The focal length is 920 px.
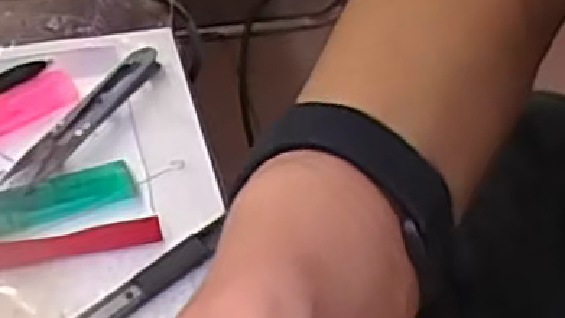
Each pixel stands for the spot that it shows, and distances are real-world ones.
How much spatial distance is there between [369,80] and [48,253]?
17.0 centimetres

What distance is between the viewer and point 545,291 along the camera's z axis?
472 mm

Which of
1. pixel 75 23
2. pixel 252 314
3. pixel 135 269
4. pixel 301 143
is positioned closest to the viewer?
pixel 252 314

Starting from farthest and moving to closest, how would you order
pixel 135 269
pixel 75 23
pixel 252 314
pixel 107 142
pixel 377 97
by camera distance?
pixel 75 23, pixel 107 142, pixel 135 269, pixel 377 97, pixel 252 314

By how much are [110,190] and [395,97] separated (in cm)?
17.0

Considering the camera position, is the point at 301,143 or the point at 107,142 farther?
the point at 107,142

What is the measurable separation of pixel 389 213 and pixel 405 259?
0.51 inches

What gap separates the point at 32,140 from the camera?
1.365 feet

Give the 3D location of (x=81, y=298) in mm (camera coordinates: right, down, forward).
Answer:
(-81, 56, 368)

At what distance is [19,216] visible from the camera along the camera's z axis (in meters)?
0.384

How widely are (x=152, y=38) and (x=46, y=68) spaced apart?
5.5 centimetres

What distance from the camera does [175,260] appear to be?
37.5 centimetres

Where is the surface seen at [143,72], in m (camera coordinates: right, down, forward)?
(-0.067, -0.042, 0.442)

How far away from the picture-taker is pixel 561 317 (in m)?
0.457

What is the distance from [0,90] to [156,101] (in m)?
0.073

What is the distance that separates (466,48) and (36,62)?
224 mm

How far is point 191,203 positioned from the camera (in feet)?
1.304

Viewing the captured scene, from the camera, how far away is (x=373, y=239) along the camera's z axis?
9.09 inches

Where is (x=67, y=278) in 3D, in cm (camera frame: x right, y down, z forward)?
(-8.8, 4.9, 37.5)

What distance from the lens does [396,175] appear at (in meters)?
0.246

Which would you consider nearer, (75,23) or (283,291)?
(283,291)

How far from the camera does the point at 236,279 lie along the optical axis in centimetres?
19.6

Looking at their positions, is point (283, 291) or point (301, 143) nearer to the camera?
point (283, 291)
